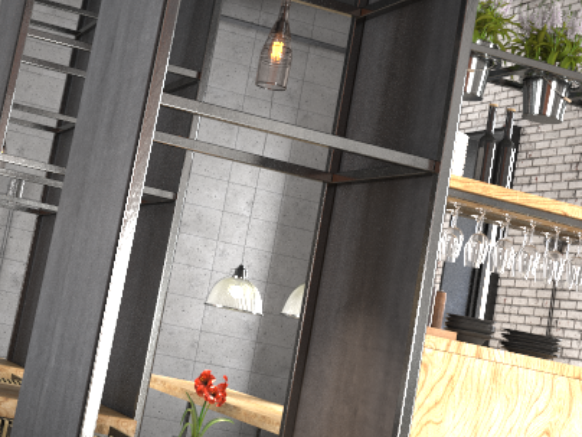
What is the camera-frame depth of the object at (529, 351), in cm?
660.3
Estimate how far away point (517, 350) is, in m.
6.58
